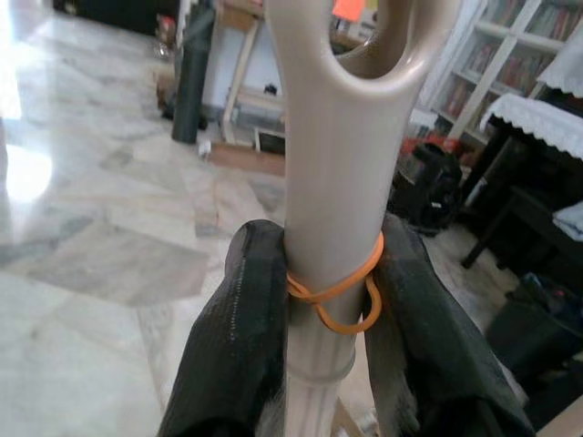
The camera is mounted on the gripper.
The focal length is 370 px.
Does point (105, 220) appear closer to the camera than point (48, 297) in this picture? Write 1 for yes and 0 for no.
0

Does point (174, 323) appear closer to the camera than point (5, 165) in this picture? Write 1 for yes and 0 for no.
1

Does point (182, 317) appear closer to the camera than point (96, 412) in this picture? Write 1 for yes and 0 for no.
0

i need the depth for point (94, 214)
119.0cm

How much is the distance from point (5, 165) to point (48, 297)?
60.3cm

